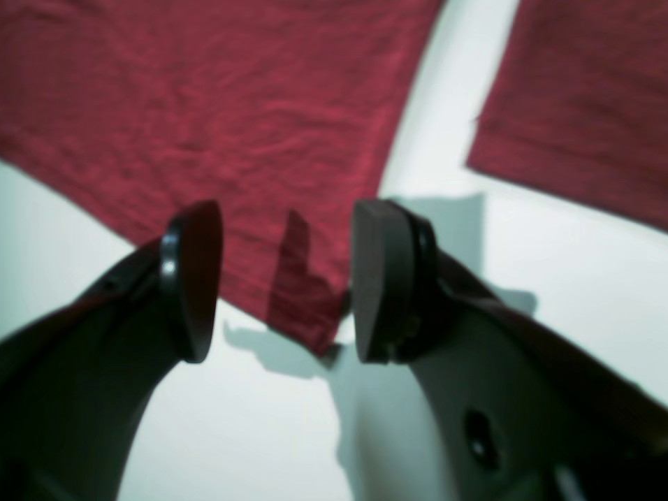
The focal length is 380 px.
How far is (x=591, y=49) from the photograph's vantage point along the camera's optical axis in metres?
0.13

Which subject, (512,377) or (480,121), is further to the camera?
(480,121)

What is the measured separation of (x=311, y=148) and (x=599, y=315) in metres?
0.13

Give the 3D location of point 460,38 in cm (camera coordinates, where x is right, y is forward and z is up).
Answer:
(4.6, 14.5, 7.8)

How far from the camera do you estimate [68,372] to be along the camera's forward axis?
0.06 meters

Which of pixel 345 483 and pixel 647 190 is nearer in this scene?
pixel 647 190

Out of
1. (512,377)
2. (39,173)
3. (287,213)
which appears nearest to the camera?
(512,377)

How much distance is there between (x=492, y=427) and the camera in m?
0.07

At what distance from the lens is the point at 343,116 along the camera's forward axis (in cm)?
17.1

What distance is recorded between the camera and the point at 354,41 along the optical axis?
164 millimetres

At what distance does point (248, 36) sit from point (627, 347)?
0.20 m

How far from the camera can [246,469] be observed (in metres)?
0.23

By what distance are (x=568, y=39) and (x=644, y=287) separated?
0.09 metres

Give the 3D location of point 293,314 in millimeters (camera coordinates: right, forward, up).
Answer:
(-21, 192, -33)

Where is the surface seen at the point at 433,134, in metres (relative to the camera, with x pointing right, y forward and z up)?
(0.039, 0.155, 0.046)

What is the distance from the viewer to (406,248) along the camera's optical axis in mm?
84

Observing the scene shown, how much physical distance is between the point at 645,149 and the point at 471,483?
0.386 feet

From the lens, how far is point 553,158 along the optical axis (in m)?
0.14

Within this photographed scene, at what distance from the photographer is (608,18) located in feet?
0.41

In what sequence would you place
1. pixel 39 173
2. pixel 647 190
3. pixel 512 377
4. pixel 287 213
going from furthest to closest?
pixel 39 173 > pixel 287 213 > pixel 647 190 > pixel 512 377

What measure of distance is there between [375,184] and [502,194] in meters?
0.05

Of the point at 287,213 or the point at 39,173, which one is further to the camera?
the point at 39,173
